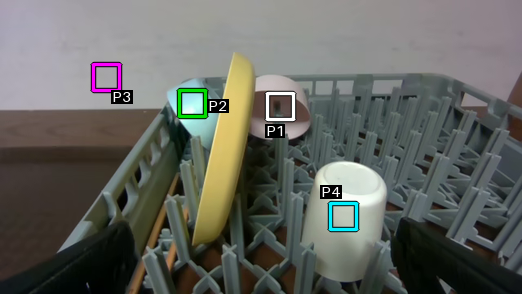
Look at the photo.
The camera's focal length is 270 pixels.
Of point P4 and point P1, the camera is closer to point P4.
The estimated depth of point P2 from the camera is 13.6 inches.
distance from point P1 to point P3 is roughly 16.8 inches
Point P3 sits 23.0 inches from the camera.
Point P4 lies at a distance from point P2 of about 9.2 inches.
